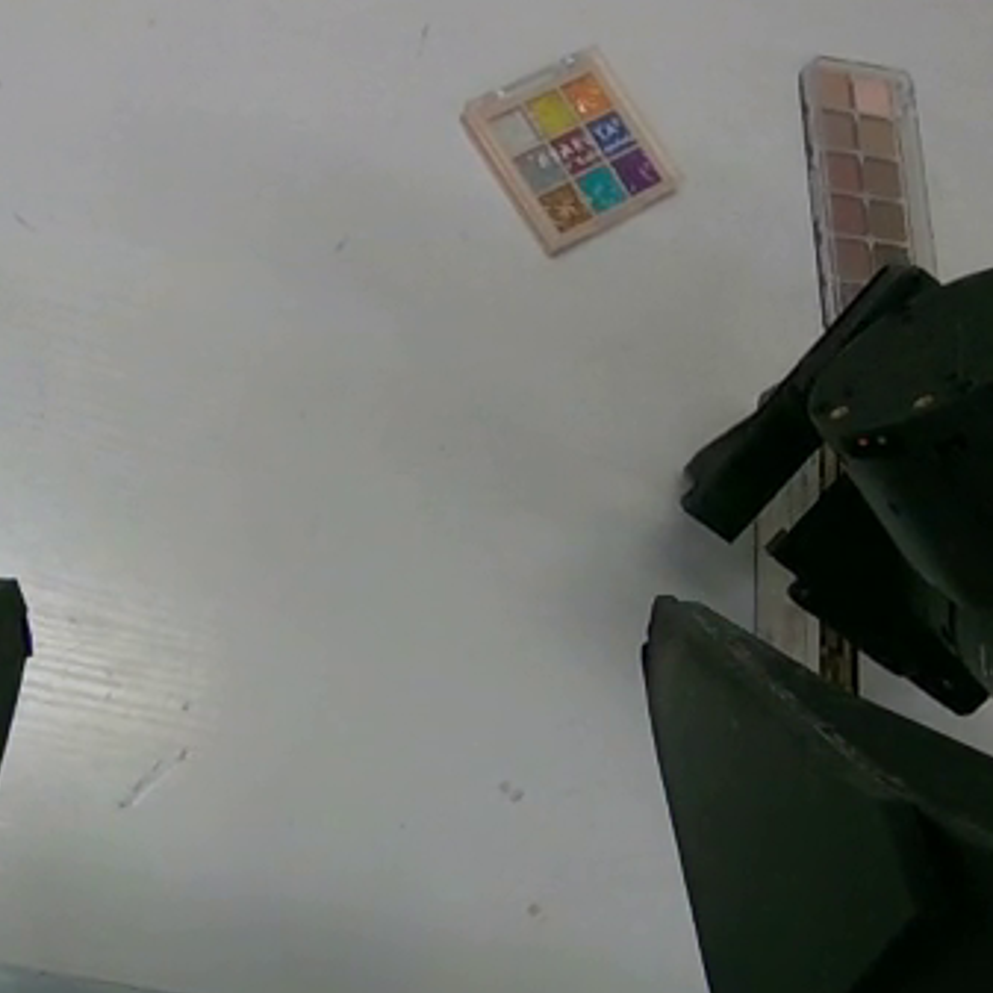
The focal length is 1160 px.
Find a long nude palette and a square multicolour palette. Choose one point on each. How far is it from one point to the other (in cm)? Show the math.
Long nude palette: at (864, 181), depth ~ 50.9 cm
Square multicolour palette: at (570, 145), depth ~ 47.6 cm
Offset in the image plane ~ 13.6 cm
Depth offset = 50.9 - 47.6 = 3.3 cm
Straight-line distance = sqrt(offset in the image plane**2 + depth offset**2) = sqrt(13.6**2 + 3.3**2) = 14.0 cm
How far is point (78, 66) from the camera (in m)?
0.437
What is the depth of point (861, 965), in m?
0.083
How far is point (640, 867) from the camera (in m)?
0.414
